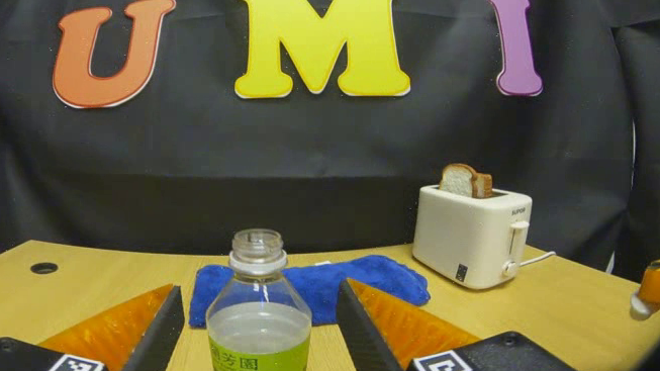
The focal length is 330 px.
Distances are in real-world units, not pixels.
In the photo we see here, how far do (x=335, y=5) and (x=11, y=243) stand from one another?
914 millimetres

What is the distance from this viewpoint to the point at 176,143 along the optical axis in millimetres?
482

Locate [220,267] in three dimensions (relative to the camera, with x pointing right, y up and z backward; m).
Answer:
(-0.160, -0.146, -0.455)

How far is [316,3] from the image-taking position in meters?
0.496

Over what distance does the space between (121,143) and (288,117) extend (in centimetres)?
29.9

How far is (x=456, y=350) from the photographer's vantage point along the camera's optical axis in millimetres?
86

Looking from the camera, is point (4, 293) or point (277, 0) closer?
point (4, 293)

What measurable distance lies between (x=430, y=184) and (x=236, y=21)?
0.486 meters

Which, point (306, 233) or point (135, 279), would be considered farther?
point (306, 233)

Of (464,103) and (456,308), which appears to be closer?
(456,308)

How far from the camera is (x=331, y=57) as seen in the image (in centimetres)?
51.0

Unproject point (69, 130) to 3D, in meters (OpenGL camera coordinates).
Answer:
(-0.480, 0.107, -0.443)

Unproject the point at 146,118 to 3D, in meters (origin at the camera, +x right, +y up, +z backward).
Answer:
(-0.311, 0.127, -0.469)

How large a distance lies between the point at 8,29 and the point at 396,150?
0.922 meters

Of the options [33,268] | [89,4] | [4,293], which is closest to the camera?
[4,293]

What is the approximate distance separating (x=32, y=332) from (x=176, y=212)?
33.8cm

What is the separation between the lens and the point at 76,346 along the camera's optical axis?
2.88 inches

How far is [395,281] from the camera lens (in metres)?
0.430

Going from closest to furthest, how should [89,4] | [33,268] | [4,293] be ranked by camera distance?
[4,293] < [33,268] < [89,4]

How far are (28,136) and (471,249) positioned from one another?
2.707 ft

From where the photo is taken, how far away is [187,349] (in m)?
0.271

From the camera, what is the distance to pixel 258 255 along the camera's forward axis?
138mm

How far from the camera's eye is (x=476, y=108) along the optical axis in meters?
0.563
